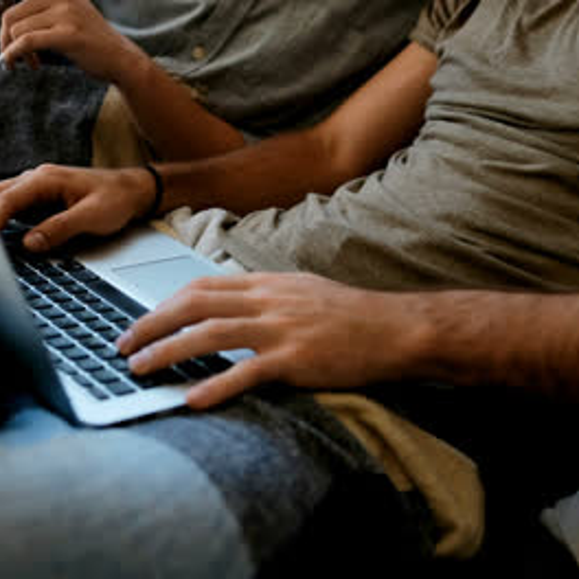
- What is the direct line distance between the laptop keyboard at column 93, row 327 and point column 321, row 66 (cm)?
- 62.1 centimeters
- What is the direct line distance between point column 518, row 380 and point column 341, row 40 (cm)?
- 63.6 centimeters
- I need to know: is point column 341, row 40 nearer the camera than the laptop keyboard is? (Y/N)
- N
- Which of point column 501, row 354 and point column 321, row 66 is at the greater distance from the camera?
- point column 321, row 66
